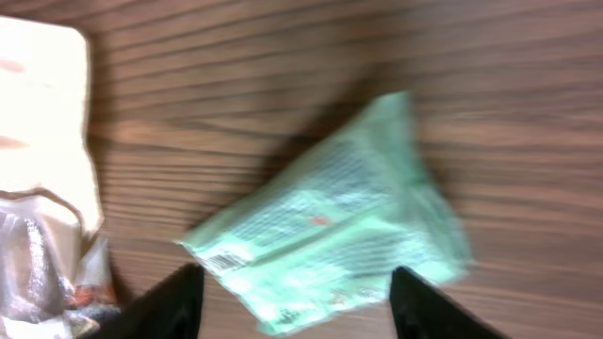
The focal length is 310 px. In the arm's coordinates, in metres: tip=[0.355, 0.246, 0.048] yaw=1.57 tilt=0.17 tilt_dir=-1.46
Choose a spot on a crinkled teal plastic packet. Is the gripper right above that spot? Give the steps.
Crinkled teal plastic packet: pixel (350, 217)
Going straight down, the gripper lands at: (311, 222)
Offset right in the picture ~ 0.015 m
Offset up in the picture ~ 0.004 m
Picture right, in the arm's axes = (cos(yaw), sin(yaw)) = (cos(1.57), sin(1.57)) = (0.001, 1.000)
Picture up, in the arm's axes = (-sin(yaw), cos(yaw)) = (-1.000, 0.001)
Move = offset right * picture right + offset up * picture up = 0.015 * (0.001, 1.000) + 0.004 * (-1.000, 0.001) = (-0.004, 0.015) m
New position = tip + move = (0.355, 0.246) + (-0.004, 0.015) = (0.351, 0.261) m
Distance to move = sqrt((-0.004)**2 + 0.015**2) = 0.016 m
Lined up (within 0.02 m)? 0.016 < 0.02, so yes
